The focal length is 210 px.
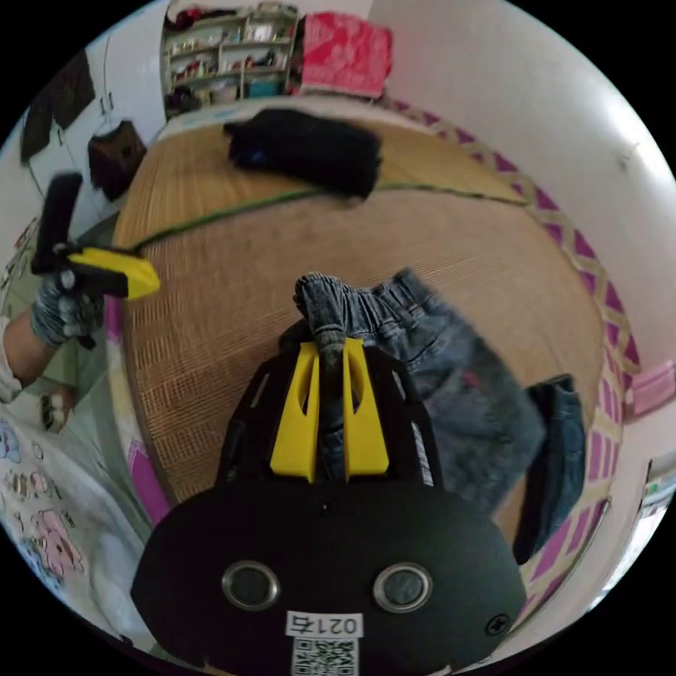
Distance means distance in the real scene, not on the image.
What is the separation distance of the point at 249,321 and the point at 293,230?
7.83 inches

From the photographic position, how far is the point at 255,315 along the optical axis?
0.292m

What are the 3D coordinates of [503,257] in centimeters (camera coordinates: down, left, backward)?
(-24.9, -51.4, -51.6)

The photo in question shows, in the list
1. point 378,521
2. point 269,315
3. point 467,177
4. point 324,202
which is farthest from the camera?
point 467,177

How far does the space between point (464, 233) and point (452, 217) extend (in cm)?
7.0

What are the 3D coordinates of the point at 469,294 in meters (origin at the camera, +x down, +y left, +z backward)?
(-0.093, -0.282, -0.402)

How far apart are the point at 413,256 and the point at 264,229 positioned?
29.8cm

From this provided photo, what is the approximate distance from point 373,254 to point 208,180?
47.2 centimetres

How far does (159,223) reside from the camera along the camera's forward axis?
316 mm

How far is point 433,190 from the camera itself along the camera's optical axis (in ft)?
1.896

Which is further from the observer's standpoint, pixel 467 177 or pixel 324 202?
pixel 467 177

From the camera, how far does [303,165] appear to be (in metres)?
0.418

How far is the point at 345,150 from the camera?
40.6cm

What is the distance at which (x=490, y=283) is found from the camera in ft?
1.448

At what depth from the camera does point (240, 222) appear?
35.0 centimetres

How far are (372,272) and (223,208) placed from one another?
337mm

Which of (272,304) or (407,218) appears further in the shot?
(407,218)

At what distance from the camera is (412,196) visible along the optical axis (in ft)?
1.698

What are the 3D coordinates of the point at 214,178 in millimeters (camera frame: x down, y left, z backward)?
(-416, 316, -401)

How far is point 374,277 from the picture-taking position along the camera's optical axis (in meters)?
0.355

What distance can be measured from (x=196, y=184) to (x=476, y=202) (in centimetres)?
97.3

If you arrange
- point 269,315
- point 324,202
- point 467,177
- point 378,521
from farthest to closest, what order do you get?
point 467,177 → point 324,202 → point 269,315 → point 378,521
